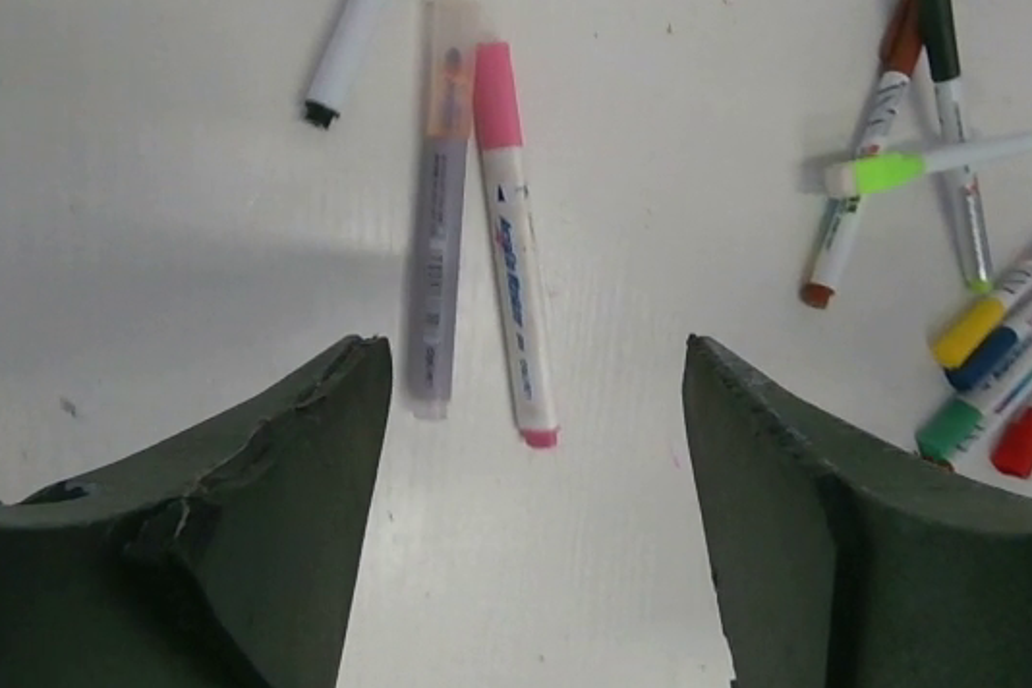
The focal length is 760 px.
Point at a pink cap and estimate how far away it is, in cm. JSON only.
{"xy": [499, 130], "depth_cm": 21.9}
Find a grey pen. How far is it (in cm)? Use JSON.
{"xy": [451, 14], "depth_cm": 21.5}
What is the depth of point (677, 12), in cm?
25.7
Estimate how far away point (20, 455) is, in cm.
17.7
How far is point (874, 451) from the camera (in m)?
0.089
